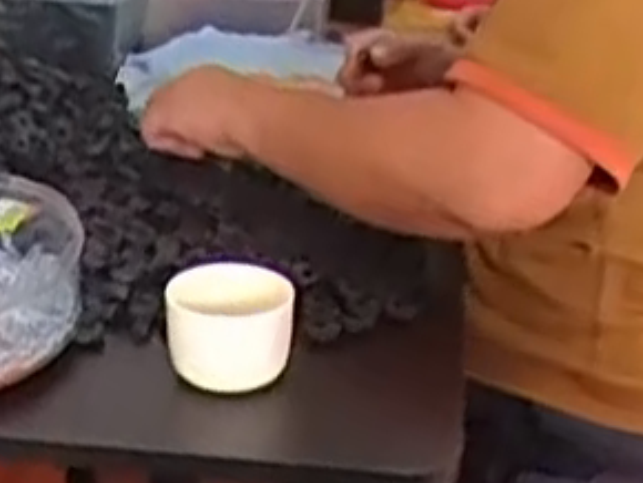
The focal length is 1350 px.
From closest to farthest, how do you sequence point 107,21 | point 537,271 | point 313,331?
point 313,331 → point 537,271 → point 107,21

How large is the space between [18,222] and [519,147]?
1.027 feet

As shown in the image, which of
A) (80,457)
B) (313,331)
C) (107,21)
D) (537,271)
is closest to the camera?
(80,457)

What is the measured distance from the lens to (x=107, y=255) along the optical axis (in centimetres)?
85.0

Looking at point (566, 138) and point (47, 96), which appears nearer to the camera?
point (566, 138)

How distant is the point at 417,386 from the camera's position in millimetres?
765

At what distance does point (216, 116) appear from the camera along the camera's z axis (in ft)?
3.142

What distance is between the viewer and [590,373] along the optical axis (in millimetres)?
958

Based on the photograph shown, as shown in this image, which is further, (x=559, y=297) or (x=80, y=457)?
(x=559, y=297)

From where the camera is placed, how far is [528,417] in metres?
0.964

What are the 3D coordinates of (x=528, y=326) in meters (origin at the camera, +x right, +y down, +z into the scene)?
(0.149, 0.062, 0.993)

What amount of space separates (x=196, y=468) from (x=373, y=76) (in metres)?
0.480

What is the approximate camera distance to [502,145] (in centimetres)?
81.0

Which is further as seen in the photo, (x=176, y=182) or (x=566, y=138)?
(x=176, y=182)

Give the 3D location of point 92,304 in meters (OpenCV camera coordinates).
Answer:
(-0.135, 0.037, 0.784)

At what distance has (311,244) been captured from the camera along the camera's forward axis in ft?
3.124

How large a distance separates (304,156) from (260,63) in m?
0.408

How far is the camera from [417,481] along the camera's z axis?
2.174 feet

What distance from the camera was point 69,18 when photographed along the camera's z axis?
119.1 cm

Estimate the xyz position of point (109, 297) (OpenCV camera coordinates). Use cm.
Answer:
(-12.7, 3.4, 79.9)

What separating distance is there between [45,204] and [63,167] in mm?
167

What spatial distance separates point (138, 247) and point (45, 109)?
0.686 feet

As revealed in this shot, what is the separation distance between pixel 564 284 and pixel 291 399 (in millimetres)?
291
